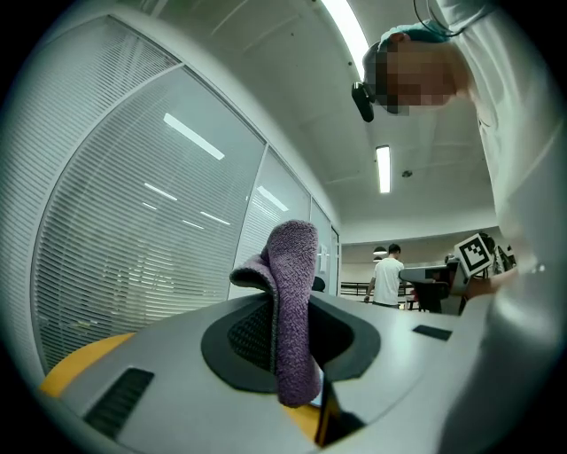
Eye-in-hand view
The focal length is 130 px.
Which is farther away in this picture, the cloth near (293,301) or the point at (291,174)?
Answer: The point at (291,174)
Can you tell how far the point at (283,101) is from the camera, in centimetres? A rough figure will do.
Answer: 174 centimetres
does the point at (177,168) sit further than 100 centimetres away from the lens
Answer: No
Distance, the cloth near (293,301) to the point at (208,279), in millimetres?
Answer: 827 millimetres
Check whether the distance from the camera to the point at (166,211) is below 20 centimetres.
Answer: No
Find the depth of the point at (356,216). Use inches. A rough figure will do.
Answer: 145 inches
